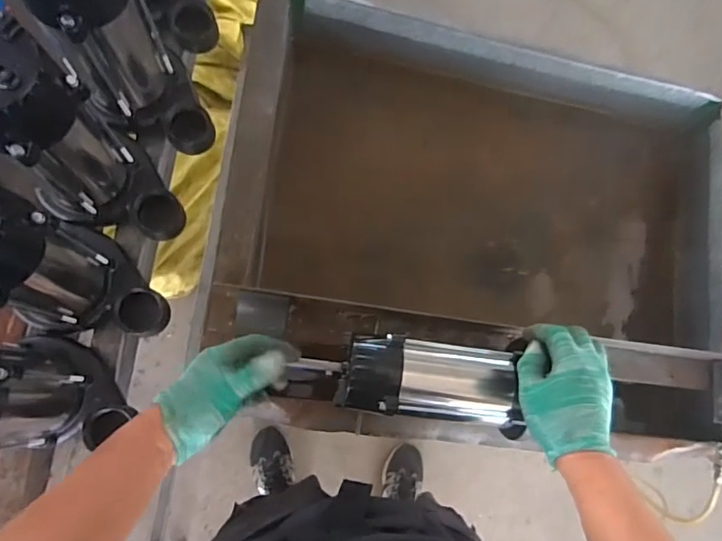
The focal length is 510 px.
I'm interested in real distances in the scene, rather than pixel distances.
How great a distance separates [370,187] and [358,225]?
0.07 m

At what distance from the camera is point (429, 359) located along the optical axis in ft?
1.86

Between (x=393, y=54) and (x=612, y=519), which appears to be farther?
(x=393, y=54)

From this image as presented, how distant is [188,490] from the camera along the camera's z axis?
50.64 inches

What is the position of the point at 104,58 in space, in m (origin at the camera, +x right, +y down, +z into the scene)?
(-0.257, -0.210, 0.561)

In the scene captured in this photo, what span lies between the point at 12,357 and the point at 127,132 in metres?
0.29

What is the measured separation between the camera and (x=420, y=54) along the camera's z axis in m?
0.86

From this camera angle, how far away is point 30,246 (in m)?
0.43

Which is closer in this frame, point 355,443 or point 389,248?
point 389,248

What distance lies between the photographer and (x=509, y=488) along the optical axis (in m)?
1.41

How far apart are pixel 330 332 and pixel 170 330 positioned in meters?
0.86

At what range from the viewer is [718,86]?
5.938 feet

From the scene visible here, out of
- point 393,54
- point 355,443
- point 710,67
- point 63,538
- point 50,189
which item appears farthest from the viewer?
point 710,67

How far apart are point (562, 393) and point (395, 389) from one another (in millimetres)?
175

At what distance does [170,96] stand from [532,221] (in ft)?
2.00

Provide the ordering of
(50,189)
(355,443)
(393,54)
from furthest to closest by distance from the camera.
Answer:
1. (355,443)
2. (393,54)
3. (50,189)

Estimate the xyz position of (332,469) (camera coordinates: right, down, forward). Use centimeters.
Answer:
(-7.1, 52.5, 128.4)

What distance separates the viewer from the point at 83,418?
548 mm

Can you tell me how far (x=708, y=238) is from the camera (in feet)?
2.58

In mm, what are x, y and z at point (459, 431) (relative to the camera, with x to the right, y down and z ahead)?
(129, 210, 629)

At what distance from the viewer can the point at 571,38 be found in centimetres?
170.0

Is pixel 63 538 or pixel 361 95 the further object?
pixel 361 95

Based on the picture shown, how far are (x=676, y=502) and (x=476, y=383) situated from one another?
1.19 meters
